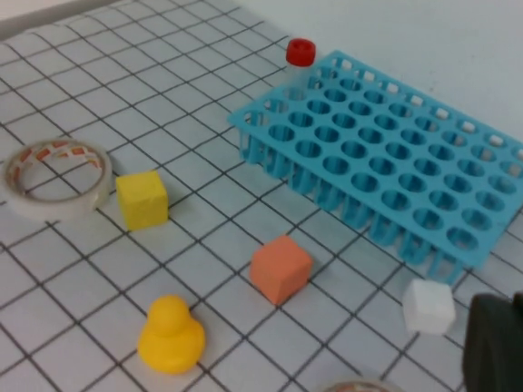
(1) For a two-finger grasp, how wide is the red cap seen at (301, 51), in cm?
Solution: 3 centimetres
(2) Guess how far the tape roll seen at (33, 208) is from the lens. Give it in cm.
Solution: 45 centimetres
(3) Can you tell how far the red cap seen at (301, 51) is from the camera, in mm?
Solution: 580 millimetres
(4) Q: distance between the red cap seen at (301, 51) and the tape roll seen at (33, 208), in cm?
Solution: 30 centimetres
